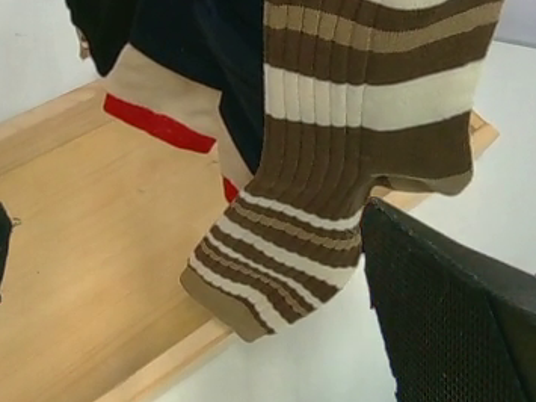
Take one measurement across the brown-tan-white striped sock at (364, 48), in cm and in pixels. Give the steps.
Physical span ~ 7.2 cm
Endpoints: (264, 22), (477, 79)
Span in the image = sqrt((477 - 264)**2 + (79 - 22)**2) = 220 px
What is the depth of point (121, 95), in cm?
34.3
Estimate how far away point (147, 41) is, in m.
0.301
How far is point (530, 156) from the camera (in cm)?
59.3
